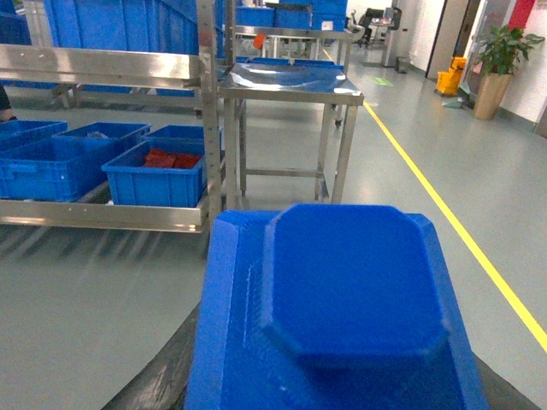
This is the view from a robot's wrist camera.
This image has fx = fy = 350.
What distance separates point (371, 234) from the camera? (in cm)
7 centimeters
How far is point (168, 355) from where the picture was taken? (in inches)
3 inches
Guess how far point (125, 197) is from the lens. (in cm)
134 centimeters
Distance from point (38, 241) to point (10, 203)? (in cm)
47 centimeters
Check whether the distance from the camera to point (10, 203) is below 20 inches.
no
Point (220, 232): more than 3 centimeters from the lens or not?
yes
